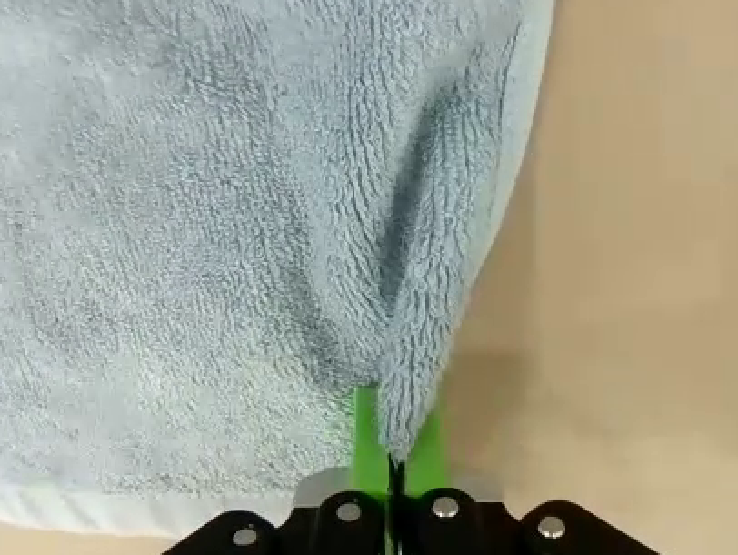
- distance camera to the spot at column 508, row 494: 172 mm
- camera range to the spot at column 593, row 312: 149 mm
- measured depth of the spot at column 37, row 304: 153 mm
